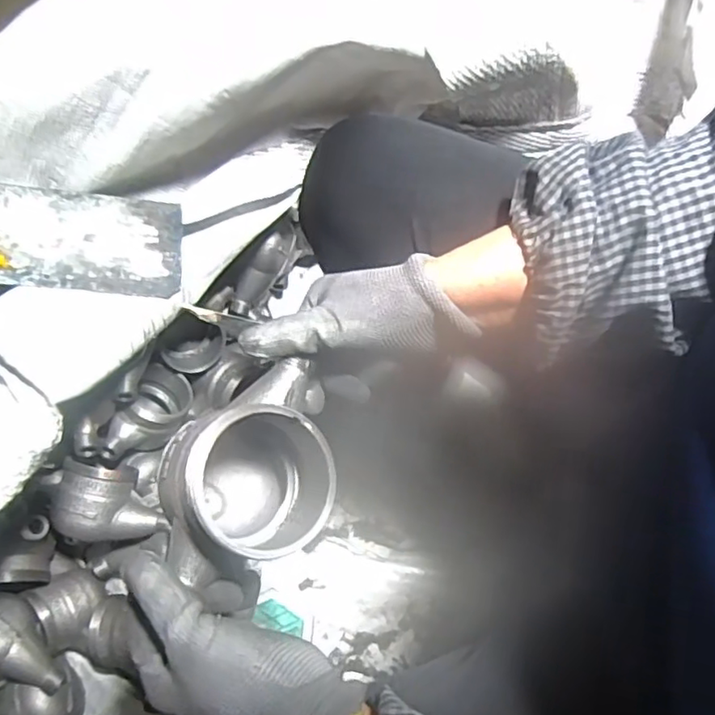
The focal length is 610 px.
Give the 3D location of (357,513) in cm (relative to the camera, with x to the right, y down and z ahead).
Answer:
(0.0, 18.6, 72.2)

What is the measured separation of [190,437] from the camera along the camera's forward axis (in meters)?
0.317

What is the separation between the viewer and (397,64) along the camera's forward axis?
0.534m

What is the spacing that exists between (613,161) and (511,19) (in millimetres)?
347

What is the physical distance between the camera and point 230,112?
0.562m

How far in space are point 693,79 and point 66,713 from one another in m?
0.862

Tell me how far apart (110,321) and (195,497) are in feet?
1.039

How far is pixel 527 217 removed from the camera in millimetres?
342

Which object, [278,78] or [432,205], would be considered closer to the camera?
[432,205]

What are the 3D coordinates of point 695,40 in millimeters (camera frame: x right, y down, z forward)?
(294, -274, 558)

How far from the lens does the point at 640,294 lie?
1.047 ft

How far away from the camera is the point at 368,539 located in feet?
2.344

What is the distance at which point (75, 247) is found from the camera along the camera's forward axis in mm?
574

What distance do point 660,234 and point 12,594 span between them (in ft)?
2.146

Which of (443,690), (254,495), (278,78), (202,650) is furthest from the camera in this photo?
(278,78)

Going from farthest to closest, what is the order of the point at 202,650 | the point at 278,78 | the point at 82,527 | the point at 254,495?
the point at 82,527
the point at 278,78
the point at 254,495
the point at 202,650

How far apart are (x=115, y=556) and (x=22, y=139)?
1.425 feet

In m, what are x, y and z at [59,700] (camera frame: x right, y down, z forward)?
(-0.308, 0.354, 0.608)

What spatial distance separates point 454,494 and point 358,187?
436mm

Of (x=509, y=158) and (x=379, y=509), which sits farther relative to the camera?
(x=379, y=509)

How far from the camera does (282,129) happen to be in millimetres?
620

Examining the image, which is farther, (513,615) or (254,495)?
(513,615)

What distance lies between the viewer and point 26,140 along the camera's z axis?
22.51 inches
